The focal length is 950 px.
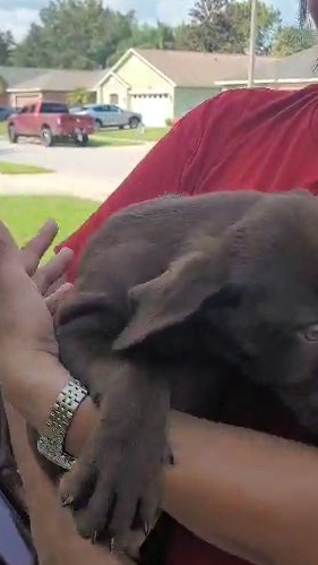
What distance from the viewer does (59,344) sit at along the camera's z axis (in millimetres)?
1424

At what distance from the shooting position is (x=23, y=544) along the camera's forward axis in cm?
219

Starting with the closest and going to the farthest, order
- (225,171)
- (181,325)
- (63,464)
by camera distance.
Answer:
(181,325), (63,464), (225,171)

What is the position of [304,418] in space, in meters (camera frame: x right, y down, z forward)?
(0.19, 0.17, 1.22)

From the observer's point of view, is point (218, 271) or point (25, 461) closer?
point (218, 271)

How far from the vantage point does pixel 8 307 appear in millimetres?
1528

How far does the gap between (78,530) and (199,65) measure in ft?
124

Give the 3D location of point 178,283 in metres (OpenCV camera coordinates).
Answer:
(0.02, 0.00, 1.15)

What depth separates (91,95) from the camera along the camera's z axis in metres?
45.0

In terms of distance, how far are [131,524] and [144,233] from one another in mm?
405

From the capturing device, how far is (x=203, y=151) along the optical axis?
1.78m

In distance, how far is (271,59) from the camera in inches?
1291

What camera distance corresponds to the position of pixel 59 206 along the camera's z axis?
30.7 feet

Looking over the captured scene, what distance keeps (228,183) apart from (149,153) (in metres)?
0.28

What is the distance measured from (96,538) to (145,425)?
16cm

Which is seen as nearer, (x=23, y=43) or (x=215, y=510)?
(x=215, y=510)

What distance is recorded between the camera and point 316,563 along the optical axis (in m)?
1.22

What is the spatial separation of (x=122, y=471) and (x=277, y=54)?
33.5 metres

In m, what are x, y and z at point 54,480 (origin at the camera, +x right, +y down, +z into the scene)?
(-0.16, 0.31, 1.50)

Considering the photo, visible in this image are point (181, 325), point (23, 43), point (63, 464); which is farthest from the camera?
point (23, 43)

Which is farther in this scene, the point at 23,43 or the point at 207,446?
the point at 23,43

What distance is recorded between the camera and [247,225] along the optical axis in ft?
4.10

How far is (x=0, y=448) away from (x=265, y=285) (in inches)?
54.3
